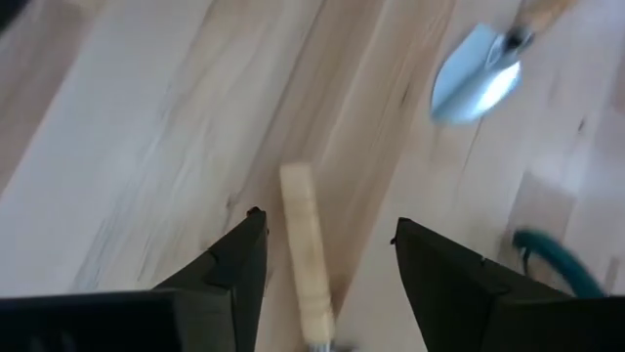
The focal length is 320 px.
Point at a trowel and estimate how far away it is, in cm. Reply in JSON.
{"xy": [479, 77], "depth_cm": 20.0}
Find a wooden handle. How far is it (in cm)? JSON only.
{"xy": [315, 314], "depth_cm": 17.1}
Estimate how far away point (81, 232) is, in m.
0.149
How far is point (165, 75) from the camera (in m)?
0.160
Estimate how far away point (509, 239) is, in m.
0.202
